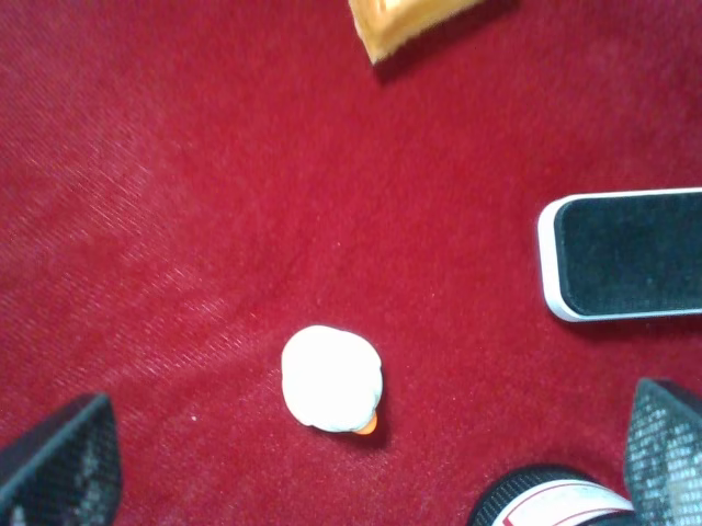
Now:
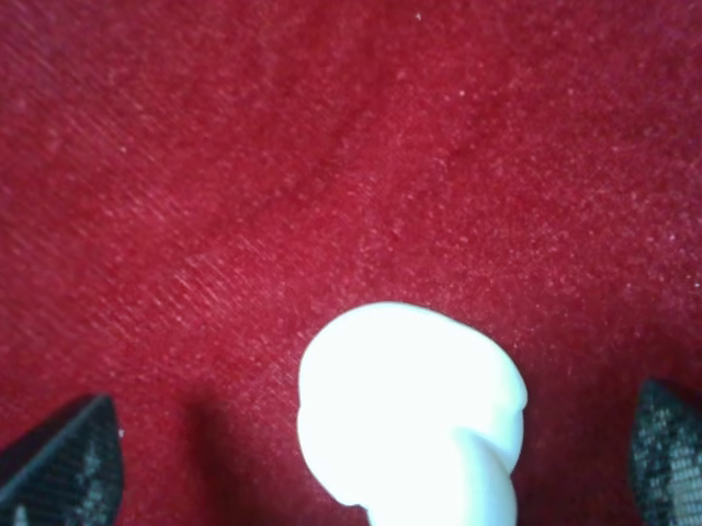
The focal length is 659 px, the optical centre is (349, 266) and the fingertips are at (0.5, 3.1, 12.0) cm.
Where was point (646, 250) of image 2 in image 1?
[424, 302]
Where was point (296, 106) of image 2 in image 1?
[273, 256]
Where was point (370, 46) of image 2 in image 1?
[301, 231]
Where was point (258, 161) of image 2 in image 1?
[257, 279]
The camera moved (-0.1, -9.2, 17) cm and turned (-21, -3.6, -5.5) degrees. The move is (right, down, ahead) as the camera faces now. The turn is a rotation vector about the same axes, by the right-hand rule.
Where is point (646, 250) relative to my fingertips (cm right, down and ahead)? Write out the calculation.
In image 1: (424, 302)
Lens distortion: small
Without the rotation = (424, 302) rotated by (21, 3.6, 5.5) degrees = (479, 63)
Disparity in y = 63 - 250 = -187 px
Pixels from centre = 63 - 266 = -203 px
Depth = (focal length · move down - pixels from centre · move ahead) / disparity = (659 · (-9.2) - (-203) · 17) / (-187) = (-6062.8 - (-3451)) / (-187) = -2611.8 / (-187) = 14.0 cm
Right of the camera = (x - centre x) · depth / focal length = (646 - 349) · 14.0 / 659 = 6.3 cm
Down from the camera = (y - centre y) · depth / focal length = (250 - 266) · 14.0 / 659 = -0.3 cm
From the fingertips = (right, down, depth) - fingertips = (6.3, -0.3, 14.0) - (0.5, 3.1, 12.0) = (5.8, -3.4, 2.0) cm
Between the fingers? no
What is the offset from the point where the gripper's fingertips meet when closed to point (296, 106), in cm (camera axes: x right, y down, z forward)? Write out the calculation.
In image 1: (273, 256)
Lens distortion: small
Without the rotation = (273, 256) rotated by (21, 3.6, 5.5) degrees = (324, -3)
Disparity in y = -3 - 106 = -109 px
Pixels from centre = -3 - 266 = -269 px
Depth = (focal length · move down - pixels from centre · move ahead) / disparity = (659 · (-9.2) - (-269) · 17) / (-109) = (-6062.8 - (-4573)) / (-109) = -1489.8 / (-109) = 13.7 cm
Right of the camera = (x - centre x) · depth / focal length = (296 - 349) · 13.7 / 659 = -1.1 cm
Down from the camera = (y - centre y) · depth / focal length = (106 - 266) · 13.7 / 659 = -3.3 cm
From the fingertips = (right, down, depth) - fingertips = (-1.1, -3.3, 13.7) - (0.5, 3.1, 12.0) = (-1.6, -6.4, 1.7) cm
Between the fingers? no
